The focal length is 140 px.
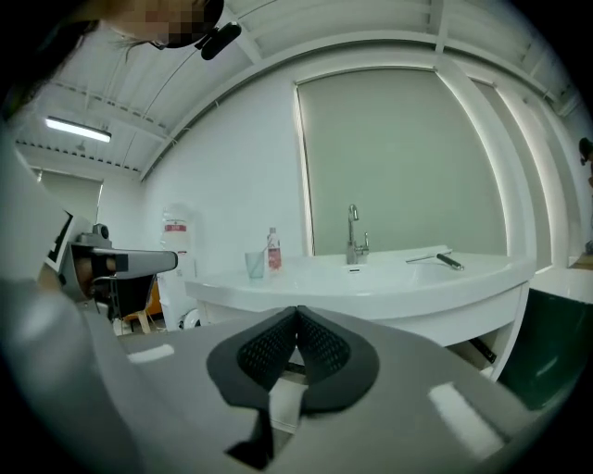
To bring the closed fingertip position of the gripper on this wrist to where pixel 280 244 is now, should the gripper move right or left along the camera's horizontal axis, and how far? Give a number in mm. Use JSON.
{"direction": "left", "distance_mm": 90}

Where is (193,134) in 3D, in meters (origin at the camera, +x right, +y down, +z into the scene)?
(-1.411, -1.390, 1.395)

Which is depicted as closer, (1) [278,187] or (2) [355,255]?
(2) [355,255]

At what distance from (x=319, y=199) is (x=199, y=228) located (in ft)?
3.53

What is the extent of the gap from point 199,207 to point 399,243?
1618mm

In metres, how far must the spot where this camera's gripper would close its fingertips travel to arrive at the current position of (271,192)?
0.84

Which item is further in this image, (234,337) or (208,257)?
(208,257)

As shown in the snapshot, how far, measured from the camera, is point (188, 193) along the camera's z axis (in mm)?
1261

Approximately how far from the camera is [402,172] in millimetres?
723

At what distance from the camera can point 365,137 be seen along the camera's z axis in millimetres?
808

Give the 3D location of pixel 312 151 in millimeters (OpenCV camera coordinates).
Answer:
(118, -634, 945)

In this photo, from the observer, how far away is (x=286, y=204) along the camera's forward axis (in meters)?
0.82

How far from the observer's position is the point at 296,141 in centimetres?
83.9

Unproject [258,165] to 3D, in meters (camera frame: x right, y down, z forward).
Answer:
(-0.277, -0.510, 0.919)

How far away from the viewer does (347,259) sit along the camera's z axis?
64.1 centimetres

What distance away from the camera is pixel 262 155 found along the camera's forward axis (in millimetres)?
912

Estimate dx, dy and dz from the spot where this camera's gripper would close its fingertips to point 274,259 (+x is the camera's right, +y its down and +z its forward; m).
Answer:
(-0.100, 0.059, 0.559)

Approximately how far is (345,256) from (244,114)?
1.52m

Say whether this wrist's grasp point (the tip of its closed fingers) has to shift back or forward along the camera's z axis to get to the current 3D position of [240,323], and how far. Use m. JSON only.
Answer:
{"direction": "back", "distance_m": 0.030}

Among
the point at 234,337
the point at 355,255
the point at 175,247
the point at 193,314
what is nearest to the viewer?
the point at 234,337

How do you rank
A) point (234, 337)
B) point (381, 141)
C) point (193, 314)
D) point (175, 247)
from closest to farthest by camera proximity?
point (234, 337) → point (381, 141) → point (193, 314) → point (175, 247)

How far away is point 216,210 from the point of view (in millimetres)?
1052

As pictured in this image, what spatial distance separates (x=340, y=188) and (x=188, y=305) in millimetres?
1579

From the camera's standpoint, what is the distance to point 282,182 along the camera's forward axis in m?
0.84

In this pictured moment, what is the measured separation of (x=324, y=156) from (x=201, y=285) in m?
1.02

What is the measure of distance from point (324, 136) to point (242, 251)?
1.04 meters
